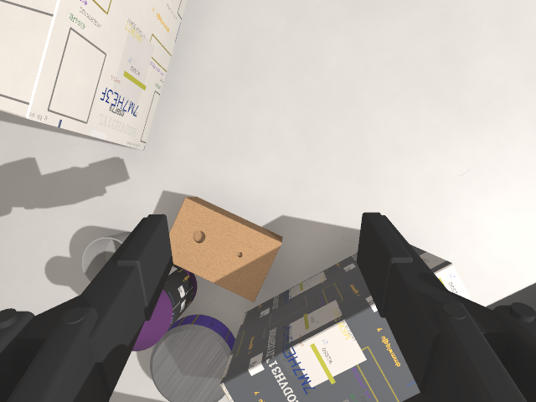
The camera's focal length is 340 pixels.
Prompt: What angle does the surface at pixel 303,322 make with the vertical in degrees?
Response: 0 degrees

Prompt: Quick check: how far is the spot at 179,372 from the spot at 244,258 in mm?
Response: 131 mm

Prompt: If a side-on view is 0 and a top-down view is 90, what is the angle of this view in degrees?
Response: 86 degrees

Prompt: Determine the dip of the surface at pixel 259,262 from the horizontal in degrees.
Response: 0 degrees

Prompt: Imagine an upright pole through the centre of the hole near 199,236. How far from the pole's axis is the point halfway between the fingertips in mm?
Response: 79 mm

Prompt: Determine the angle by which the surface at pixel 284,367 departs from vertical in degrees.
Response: 90 degrees

